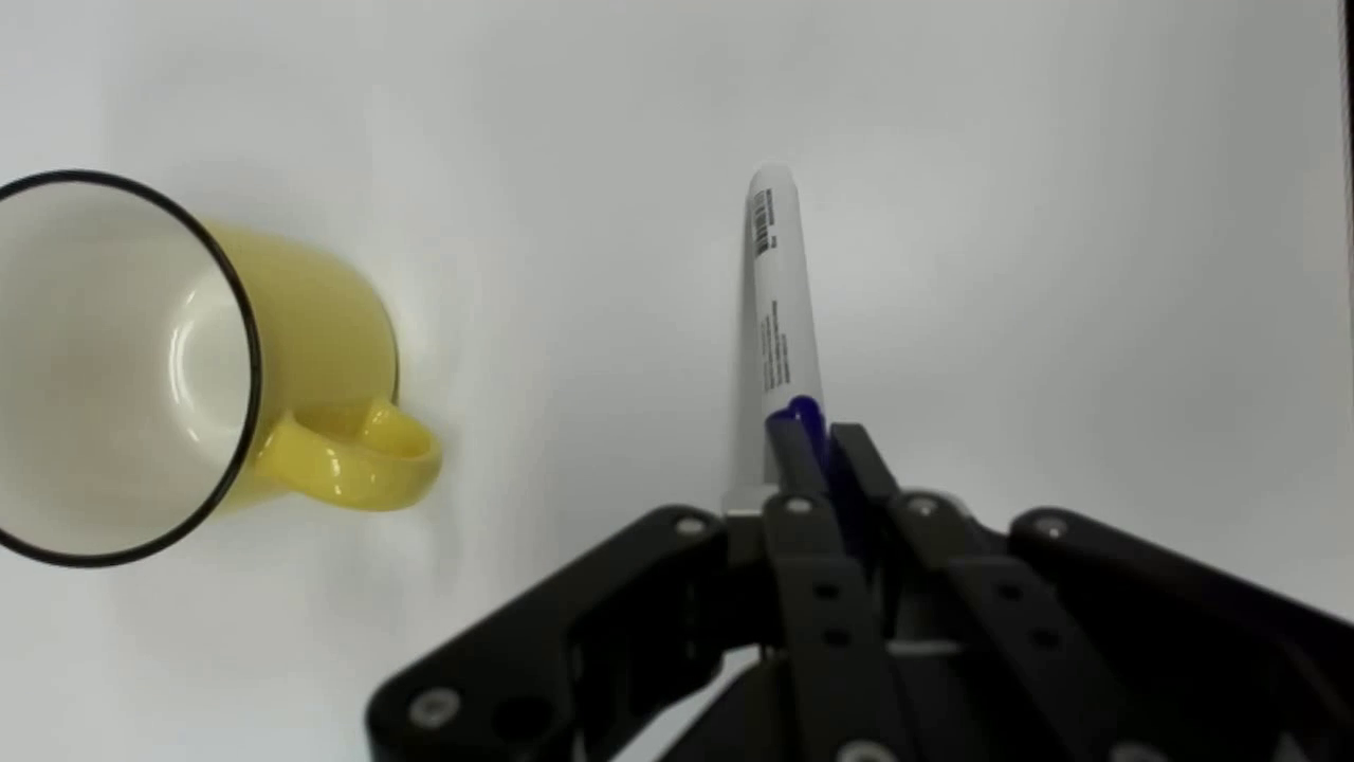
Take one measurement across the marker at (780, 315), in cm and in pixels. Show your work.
Physical span ~ 1.5 cm
Edges: (757, 318), (811, 312)
Span in the image = sqrt((811 - 757)**2 + (318 - 312)**2) = 54 px
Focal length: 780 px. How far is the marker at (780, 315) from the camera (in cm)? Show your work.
Distance from the camera = focal length * physical span / span in the image = 780 * 1.5 / 54 = 21.7 cm
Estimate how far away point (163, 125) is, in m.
0.28
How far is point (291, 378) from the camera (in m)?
0.20
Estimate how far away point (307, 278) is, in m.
0.22
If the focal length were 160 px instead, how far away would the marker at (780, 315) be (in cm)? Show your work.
Distance from the camera = focal length * physical span / span in the image = 160 * 1.5 / 54 = 4.4 cm
